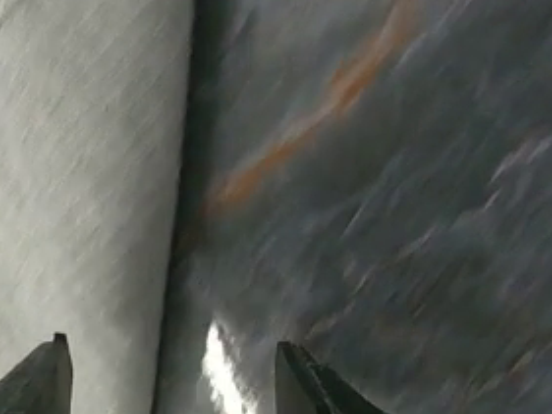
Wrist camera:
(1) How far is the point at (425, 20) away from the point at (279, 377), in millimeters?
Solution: From the point at (425, 20) to the point at (279, 377) it is 68 millimeters.
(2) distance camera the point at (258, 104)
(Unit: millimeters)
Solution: The depth of the point at (258, 104) is 150 millimeters.
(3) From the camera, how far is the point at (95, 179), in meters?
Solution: The z-distance from the camera to the point at (95, 179) is 0.154 meters.
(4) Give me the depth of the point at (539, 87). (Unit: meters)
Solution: The point at (539, 87) sits 0.124 meters from the camera.
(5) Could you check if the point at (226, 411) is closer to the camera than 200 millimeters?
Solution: yes
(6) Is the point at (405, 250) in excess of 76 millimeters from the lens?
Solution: yes
